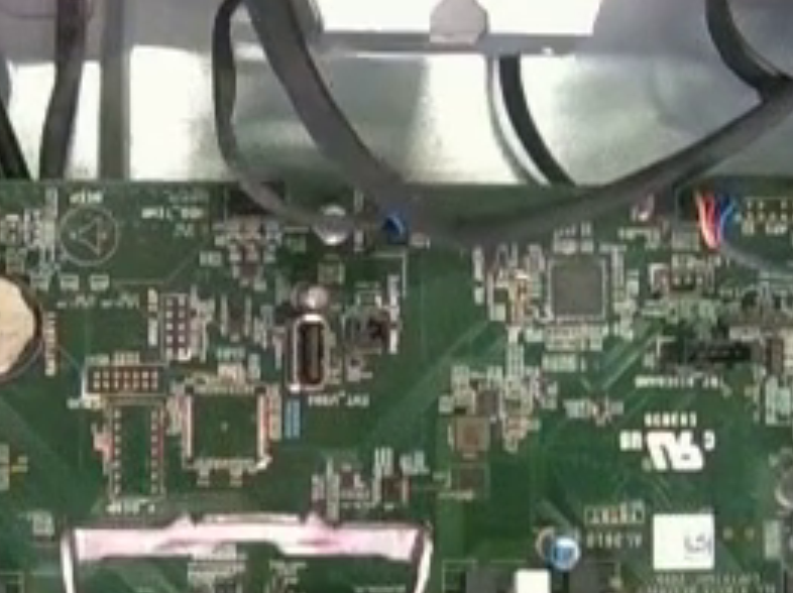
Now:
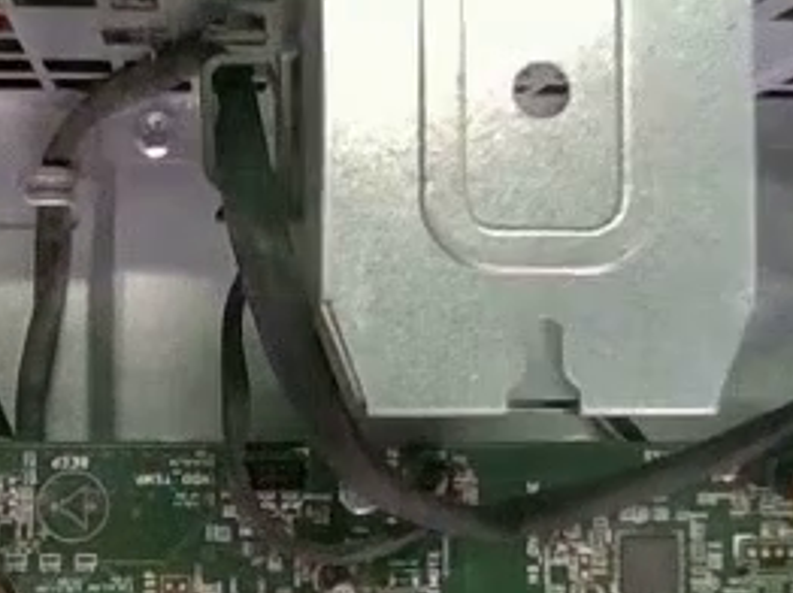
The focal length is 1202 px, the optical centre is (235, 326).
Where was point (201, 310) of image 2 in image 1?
[196, 82]
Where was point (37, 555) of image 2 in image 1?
[58, 276]
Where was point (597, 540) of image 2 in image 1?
[532, 267]
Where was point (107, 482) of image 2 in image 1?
[117, 215]
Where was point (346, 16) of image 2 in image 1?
out of view
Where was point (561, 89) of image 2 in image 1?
out of view
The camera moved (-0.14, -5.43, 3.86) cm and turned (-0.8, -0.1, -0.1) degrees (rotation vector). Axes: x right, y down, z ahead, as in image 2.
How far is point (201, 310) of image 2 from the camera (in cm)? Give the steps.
In image 1: (196, 82)
Lens distortion: small
Corrected for the turn = (196, 82) rotated by (0.8, 0.1, 0.1) degrees = (198, 64)
Shift in y = 64 − 310 = -246 px
Pixels from centre = 64 − 326 = -262 px
Depth = (focal length × move down − pixels from centre × move ahead) / shift = (1202 × (-5.43) − (-262) × 3.86) / (-246) = (-6526.86 − (-1011.32)) / (-246) = -5515.54 / (-246) = 22.4 cm
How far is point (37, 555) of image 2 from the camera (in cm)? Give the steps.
In image 1: (58, 276)
Lens distortion: small
Corrected for the turn = (58, 276) rotated by (0.8, 0.1, 0.1) degrees = (60, 259)
Shift in y = 259 − 555 = -296 px
Pixels from centre = 259 − 326 = -67 px
Depth = (focal length × move down − pixels from centre × move ahead) / shift = (1202 × (-5.43) − (-67) × 3.86) / (-296) = (-6526.86 − (-258.62)) / (-296) = -6268.24 / (-296) = 21.2 cm
